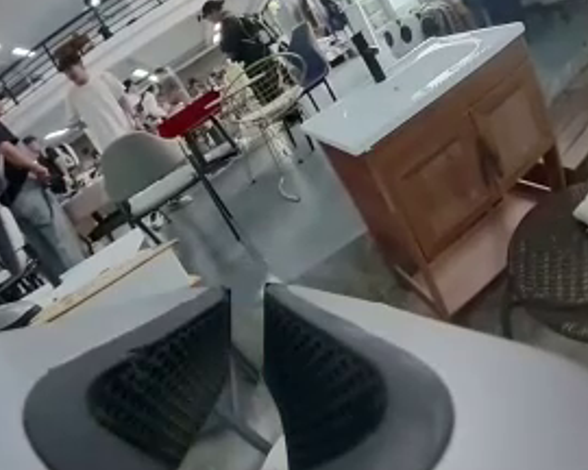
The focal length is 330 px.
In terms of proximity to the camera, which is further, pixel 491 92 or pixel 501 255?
pixel 501 255

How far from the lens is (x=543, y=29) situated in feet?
5.808

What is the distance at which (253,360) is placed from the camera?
143.7 centimetres

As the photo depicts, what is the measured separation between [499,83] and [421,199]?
0.386 m

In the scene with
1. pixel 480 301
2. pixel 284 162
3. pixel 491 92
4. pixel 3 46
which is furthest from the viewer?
pixel 3 46

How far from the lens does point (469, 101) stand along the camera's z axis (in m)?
0.764

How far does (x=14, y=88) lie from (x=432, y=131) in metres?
7.574

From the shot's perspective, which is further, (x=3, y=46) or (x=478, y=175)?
(x=3, y=46)

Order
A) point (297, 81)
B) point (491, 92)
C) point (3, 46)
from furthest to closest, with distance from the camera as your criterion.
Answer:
point (3, 46) > point (297, 81) > point (491, 92)

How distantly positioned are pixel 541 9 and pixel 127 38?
6390 millimetres

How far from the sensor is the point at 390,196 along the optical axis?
0.816 metres

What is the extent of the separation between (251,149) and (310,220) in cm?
202.9

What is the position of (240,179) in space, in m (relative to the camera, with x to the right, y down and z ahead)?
(-0.450, -0.459, 2.755)

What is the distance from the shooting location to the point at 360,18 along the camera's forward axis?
4338 millimetres

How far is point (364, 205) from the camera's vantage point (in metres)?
1.088

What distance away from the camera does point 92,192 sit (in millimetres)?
1999

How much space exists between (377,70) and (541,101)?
0.530 meters

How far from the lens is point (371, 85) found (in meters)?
1.056

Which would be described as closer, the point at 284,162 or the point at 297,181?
the point at 297,181

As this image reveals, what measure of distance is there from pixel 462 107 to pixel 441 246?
1.237ft

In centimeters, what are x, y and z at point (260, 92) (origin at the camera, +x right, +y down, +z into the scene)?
(-21.5, -94.5, 205.1)

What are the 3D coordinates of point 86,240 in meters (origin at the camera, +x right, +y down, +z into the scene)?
(-1.513, 0.118, 2.202)

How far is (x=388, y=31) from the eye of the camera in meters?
2.917
